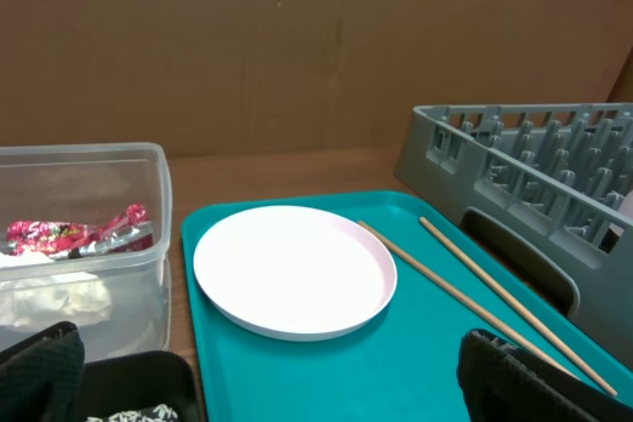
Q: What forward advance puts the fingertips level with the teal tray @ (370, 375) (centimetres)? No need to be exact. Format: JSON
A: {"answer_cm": 13}
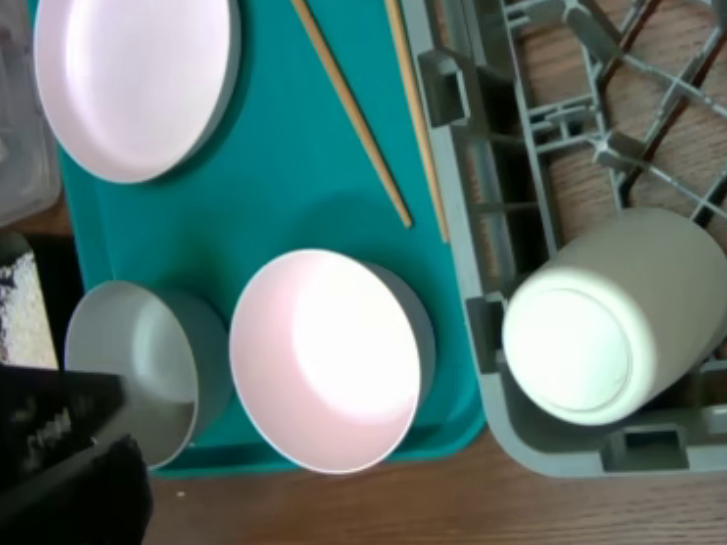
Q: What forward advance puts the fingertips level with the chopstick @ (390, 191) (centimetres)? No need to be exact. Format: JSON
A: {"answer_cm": 27}
